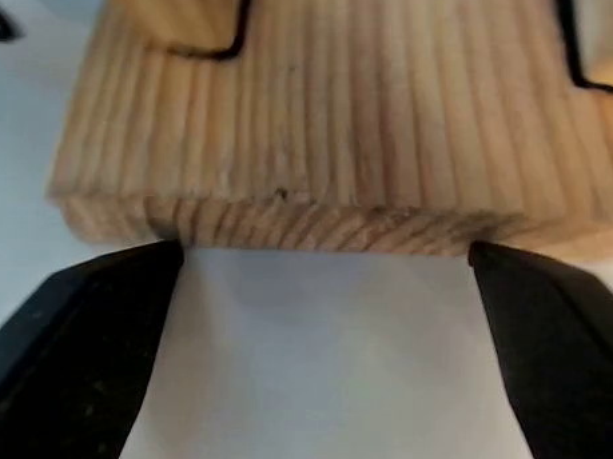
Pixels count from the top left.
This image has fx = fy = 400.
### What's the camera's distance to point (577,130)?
Approximately 8.8 centimetres.

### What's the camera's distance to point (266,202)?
Approximately 7.9 centimetres.

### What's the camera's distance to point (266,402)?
Approximately 9.0 centimetres.

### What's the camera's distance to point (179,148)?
Approximately 8.4 centimetres.

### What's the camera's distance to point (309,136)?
Approximately 8.5 centimetres.

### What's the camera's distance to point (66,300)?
Approximately 6.5 centimetres.

